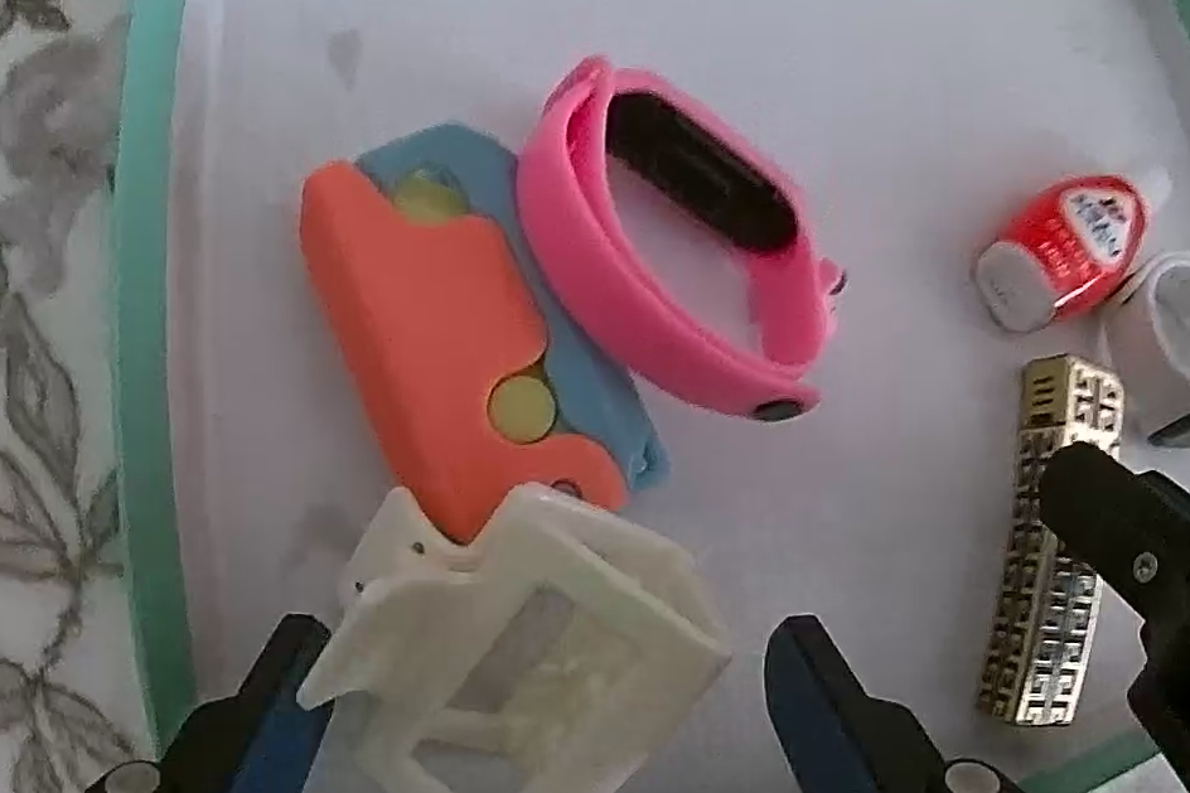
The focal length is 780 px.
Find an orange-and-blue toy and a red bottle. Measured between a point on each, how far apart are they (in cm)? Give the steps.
Orange-and-blue toy: at (449, 346), depth: about 11.4 cm
Red bottle: at (1060, 250), depth: about 13.2 cm
Offset across the image: about 12.4 cm
Depth offset = 13.2 - 11.4 = 1.8 cm
Straight-line distance = sqrt(offset across the image^2 + depth offset^2) = sqrt(12.4^2 + 1.8^2) = 12.5 cm
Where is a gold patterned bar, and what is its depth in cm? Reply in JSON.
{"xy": [1053, 557], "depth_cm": 13.1}
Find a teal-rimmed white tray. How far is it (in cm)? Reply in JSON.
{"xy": [145, 267], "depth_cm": 10.9}
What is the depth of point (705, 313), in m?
0.141
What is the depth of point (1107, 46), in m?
0.168
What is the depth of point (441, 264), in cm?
11.5
